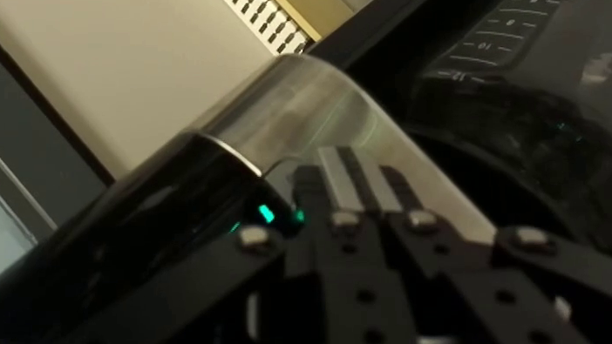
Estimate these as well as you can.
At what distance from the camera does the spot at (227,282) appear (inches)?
Roughly 4.3 in from the viewpoint.

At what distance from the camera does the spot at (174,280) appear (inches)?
Roughly 4.2 in from the viewpoint.

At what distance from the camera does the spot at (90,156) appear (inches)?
Roughly 21.8 in from the viewpoint.

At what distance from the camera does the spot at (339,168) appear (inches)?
Roughly 6.2 in from the viewpoint.

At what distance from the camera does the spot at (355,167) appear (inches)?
Roughly 6.3 in from the viewpoint.

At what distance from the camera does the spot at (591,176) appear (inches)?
Roughly 10.0 in from the viewpoint.

